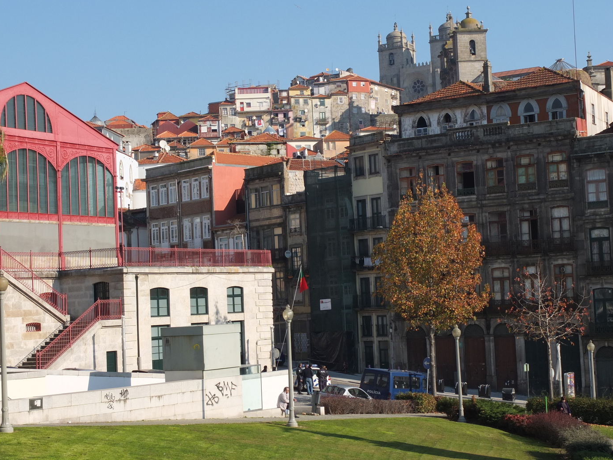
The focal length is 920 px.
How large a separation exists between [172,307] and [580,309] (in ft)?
78.8

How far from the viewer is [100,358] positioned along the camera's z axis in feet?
134

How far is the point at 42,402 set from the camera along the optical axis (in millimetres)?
23029

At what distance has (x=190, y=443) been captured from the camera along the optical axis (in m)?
21.6

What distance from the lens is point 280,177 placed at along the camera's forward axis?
67.9 meters

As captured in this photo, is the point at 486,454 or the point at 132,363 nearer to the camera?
the point at 486,454

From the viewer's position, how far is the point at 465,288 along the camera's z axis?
4947 centimetres

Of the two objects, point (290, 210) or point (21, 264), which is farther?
point (290, 210)

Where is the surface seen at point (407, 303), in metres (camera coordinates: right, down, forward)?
(5.39, 3.92, 49.08)

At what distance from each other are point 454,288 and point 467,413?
1500 cm

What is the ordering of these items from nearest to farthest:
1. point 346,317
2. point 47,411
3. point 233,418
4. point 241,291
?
point 47,411 < point 233,418 < point 241,291 < point 346,317

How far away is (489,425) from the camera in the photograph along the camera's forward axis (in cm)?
3359

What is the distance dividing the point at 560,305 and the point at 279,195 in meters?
23.8

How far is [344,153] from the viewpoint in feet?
259

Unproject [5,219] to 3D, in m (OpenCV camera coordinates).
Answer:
(-14.35, -0.50, 43.68)

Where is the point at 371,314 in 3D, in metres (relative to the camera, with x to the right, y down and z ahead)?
(4.41, 5.70, 61.98)

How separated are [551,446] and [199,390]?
1121cm

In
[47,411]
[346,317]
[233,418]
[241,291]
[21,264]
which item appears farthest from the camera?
[346,317]

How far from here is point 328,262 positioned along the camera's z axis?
64330 mm

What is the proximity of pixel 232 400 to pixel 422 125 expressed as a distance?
129 feet

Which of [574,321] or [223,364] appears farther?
[574,321]

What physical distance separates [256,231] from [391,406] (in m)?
35.1

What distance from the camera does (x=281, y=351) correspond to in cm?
6589
